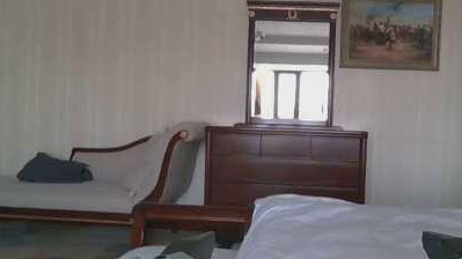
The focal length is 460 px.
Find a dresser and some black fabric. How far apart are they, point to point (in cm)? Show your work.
Dresser: at (253, 162), depth ≈ 328.3 cm
Black fabric: at (44, 168), depth ≈ 343.3 cm
Offset across the image ≈ 159.5 cm
Depth offset = 343.3 - 328.3 = 15.0 cm
Distance = sqrt(offset across the image^2 + depth offset^2) = sqrt(159.5^2 + 15.0^2) = 160.2 cm
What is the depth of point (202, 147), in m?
3.576
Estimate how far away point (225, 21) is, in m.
3.733
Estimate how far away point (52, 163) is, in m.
3.476
